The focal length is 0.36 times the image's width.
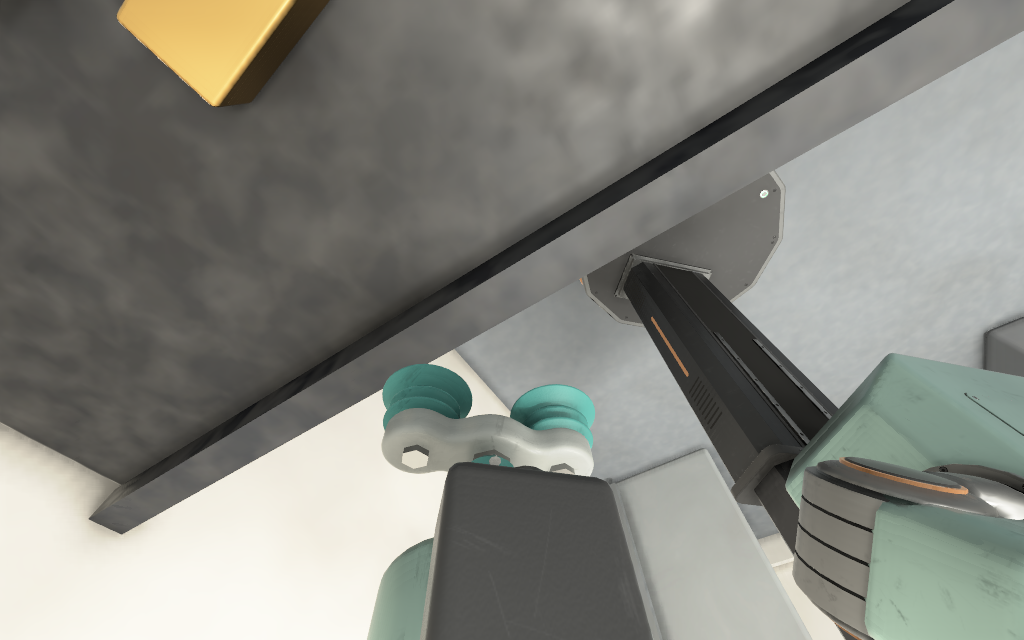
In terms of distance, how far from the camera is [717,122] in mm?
295

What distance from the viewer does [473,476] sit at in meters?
0.07

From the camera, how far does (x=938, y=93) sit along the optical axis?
44.93 inches

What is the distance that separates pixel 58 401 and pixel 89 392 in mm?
40

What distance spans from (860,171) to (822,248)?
25.6cm

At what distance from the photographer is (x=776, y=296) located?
4.867 feet

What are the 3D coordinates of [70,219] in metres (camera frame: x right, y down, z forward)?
(-0.357, -0.081, 0.323)

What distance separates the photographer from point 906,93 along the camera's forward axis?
25.9 cm

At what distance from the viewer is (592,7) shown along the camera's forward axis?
26.2 centimetres

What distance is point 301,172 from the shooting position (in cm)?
31.0

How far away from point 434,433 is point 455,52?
264 millimetres

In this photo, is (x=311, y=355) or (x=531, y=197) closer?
(x=531, y=197)

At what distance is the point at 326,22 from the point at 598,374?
1.53 metres

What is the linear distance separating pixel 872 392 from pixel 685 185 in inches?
11.92

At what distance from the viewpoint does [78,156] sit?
29.8 cm

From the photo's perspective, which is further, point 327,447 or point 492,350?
point 492,350

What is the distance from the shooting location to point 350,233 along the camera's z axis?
1.105 feet

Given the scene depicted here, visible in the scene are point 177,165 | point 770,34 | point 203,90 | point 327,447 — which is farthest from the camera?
point 327,447

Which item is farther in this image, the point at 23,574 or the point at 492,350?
the point at 492,350

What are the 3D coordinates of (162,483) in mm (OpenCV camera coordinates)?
(-384, 180, 438)

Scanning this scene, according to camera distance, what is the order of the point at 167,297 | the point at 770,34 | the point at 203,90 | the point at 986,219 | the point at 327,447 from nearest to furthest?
1. the point at 203,90
2. the point at 770,34
3. the point at 167,297
4. the point at 327,447
5. the point at 986,219

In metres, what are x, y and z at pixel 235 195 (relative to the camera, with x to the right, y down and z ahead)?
(-0.220, -0.099, 0.317)

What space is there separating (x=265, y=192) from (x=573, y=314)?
1256 mm
